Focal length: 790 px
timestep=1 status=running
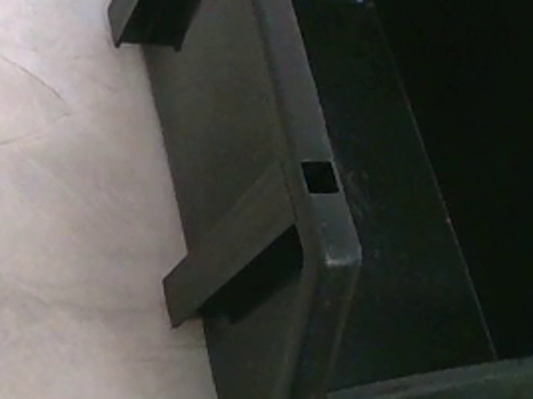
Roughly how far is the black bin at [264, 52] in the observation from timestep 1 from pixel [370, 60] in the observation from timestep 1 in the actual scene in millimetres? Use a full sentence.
Taking depth into account, the black bin at [264, 52] in the observation from timestep 1 and pixel [370, 60] in the observation from timestep 1 are 135 millimeters apart.
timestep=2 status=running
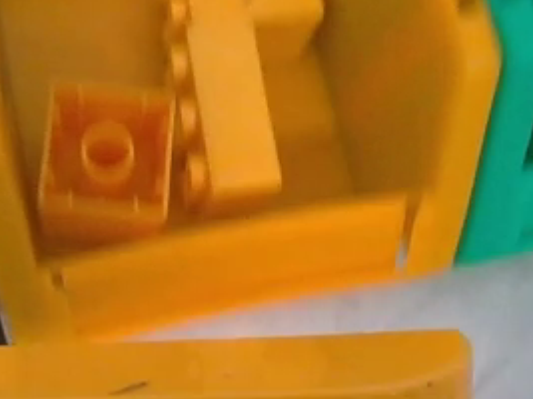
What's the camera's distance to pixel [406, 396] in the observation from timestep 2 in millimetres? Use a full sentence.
The z-distance from the camera to pixel [406, 396] in the observation from timestep 2 is 75 millimeters.
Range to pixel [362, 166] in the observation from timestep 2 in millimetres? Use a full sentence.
Pixel [362, 166] in the observation from timestep 2 lies at roughly 242 millimeters from the camera.
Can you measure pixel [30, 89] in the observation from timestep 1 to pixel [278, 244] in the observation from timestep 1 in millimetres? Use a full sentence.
The real-world distance between pixel [30, 89] in the observation from timestep 1 and pixel [278, 244] in the observation from timestep 1 is approximately 103 millimeters.
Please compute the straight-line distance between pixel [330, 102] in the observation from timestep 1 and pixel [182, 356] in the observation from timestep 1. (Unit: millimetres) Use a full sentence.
The segment joining pixel [330, 102] in the observation from timestep 1 and pixel [182, 356] in the observation from timestep 1 has a length of 108 millimeters.
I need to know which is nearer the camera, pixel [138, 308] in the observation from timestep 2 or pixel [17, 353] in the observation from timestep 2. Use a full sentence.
Between pixel [138, 308] in the observation from timestep 2 and pixel [17, 353] in the observation from timestep 2, the one that comes first in depth is pixel [17, 353] in the observation from timestep 2.
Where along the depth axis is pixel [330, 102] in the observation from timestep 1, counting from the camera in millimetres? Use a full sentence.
The distance from the camera to pixel [330, 102] in the observation from timestep 1 comes out to 273 millimeters.
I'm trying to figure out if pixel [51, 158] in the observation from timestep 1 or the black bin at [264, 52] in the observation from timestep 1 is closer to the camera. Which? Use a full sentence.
Comparing pixel [51, 158] in the observation from timestep 1 with the black bin at [264, 52] in the observation from timestep 1, the nearer to the camera is the black bin at [264, 52] in the observation from timestep 1.
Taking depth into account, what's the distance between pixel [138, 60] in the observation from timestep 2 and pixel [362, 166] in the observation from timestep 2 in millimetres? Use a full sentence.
The segment joining pixel [138, 60] in the observation from timestep 2 and pixel [362, 166] in the observation from timestep 2 has a length of 77 millimeters.
